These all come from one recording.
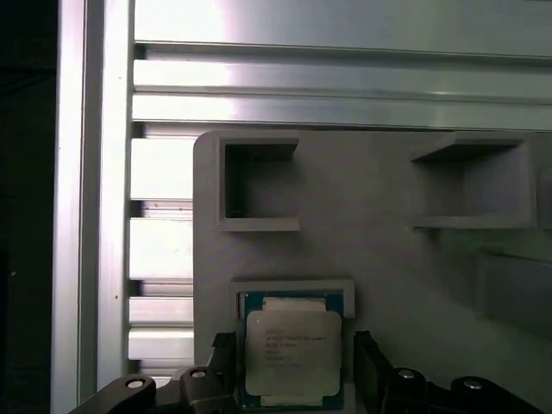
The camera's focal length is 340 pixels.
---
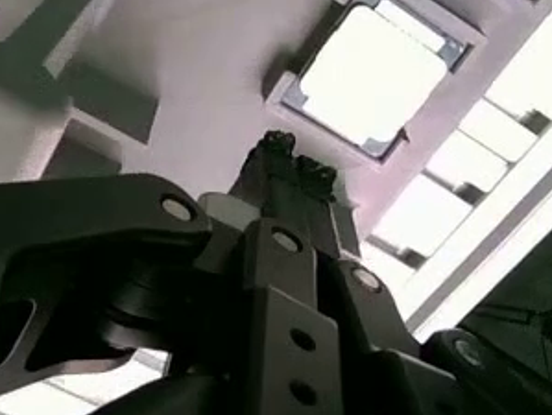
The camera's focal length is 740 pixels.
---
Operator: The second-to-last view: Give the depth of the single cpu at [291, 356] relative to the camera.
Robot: 14.9 centimeters, roughly.
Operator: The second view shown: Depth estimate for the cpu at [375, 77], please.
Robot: 27.4 centimeters, roughly.
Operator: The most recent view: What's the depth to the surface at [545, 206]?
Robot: It's roughly 32.8 centimeters from the lens.
